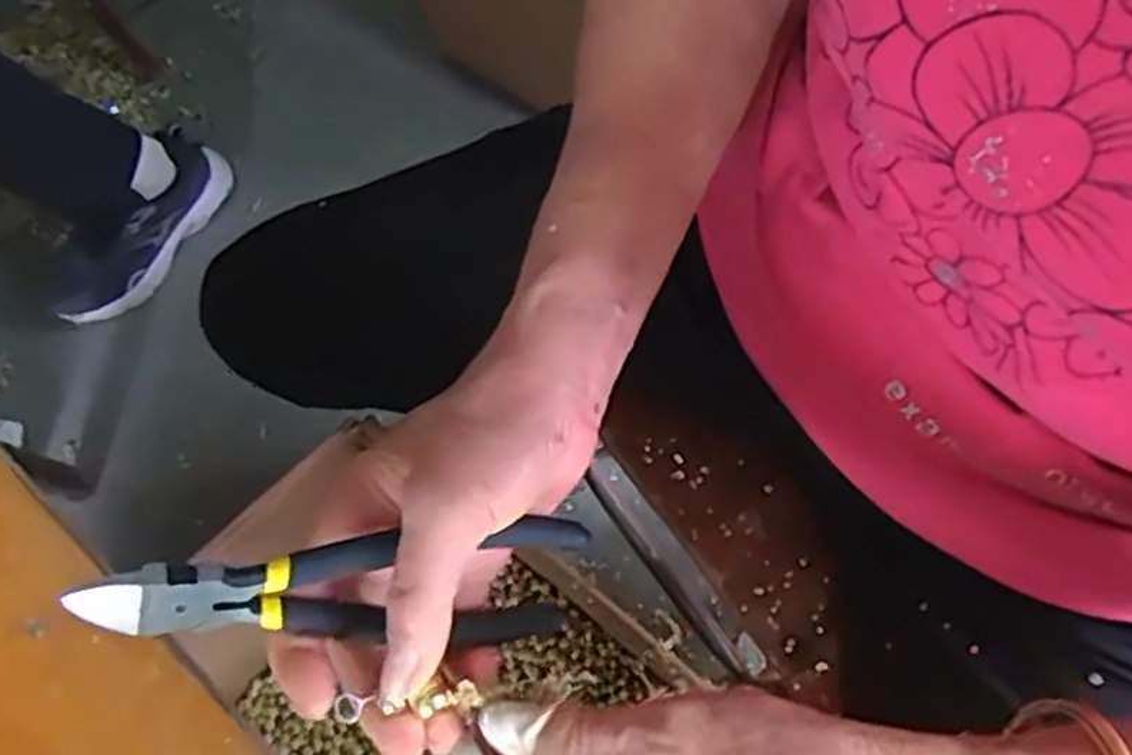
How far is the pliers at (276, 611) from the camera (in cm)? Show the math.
Opposite edges: (61, 597), (580, 547)
Real span across the view ≈ 16.0 cm
Span in the image = √((580 - 61)² + (597 - 547)²) = 521 px
Focal length ≈ 890 px
Depth = focal length · real span / span in the image = 890 · 16.0 / 521 = 27.3 cm
